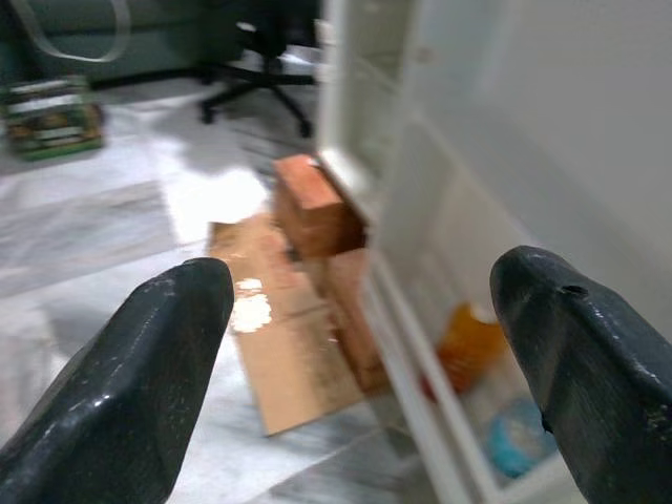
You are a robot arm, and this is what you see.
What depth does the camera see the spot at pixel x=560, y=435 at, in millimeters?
75
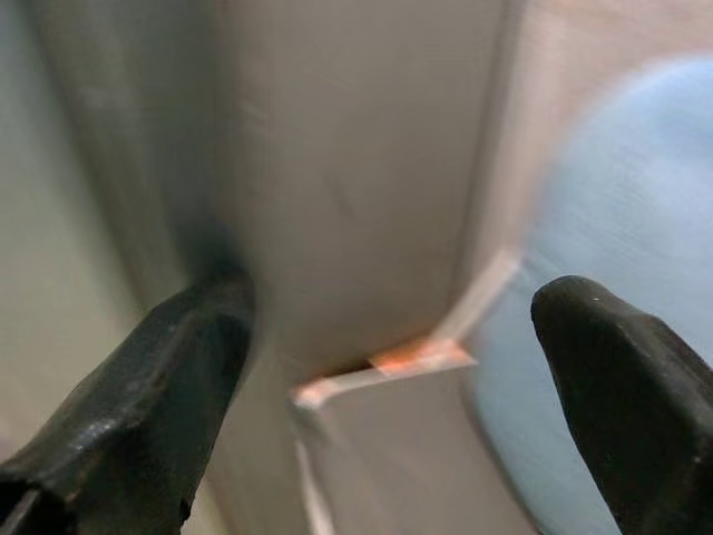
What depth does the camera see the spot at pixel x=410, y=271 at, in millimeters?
853
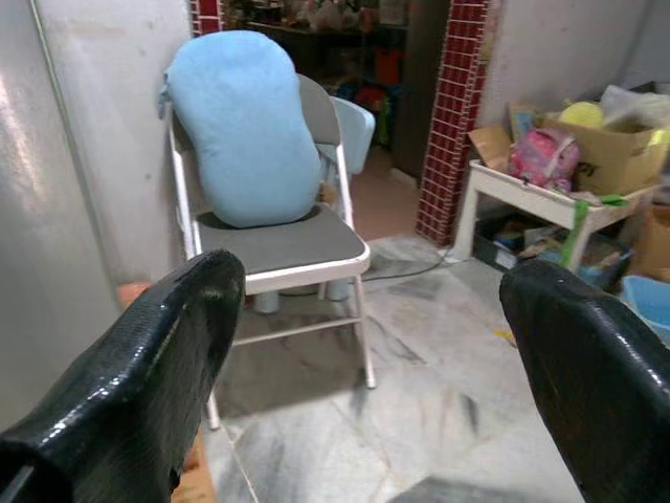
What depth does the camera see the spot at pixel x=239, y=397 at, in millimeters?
1081
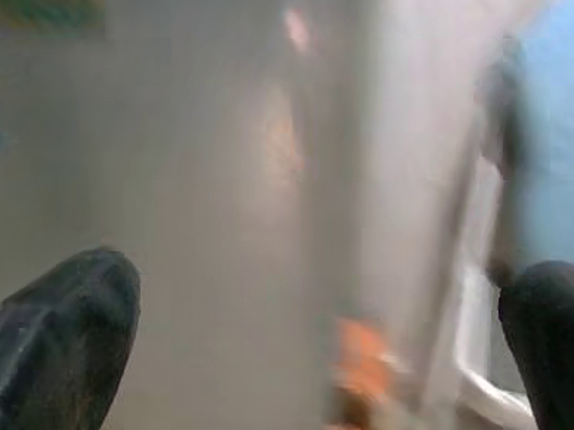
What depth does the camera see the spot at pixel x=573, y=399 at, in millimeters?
81
